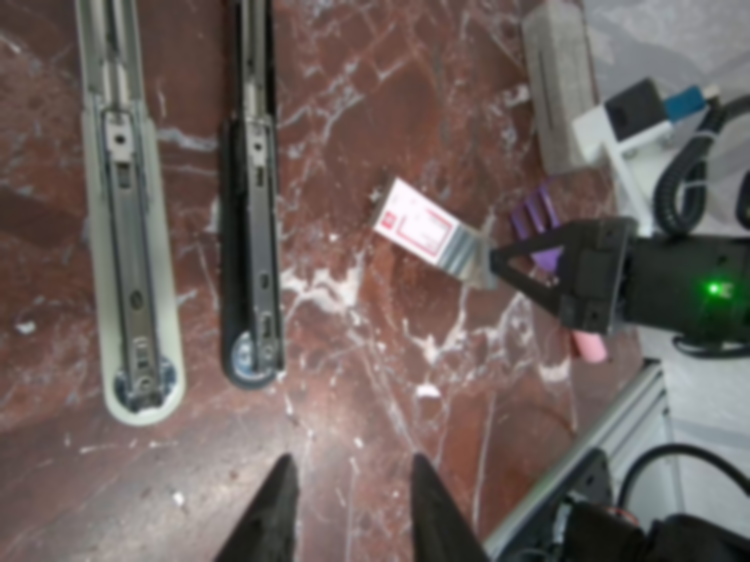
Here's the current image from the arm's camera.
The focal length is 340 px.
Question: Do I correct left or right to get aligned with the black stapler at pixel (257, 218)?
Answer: Left

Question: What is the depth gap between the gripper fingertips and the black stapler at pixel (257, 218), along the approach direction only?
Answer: 12.4 centimetres

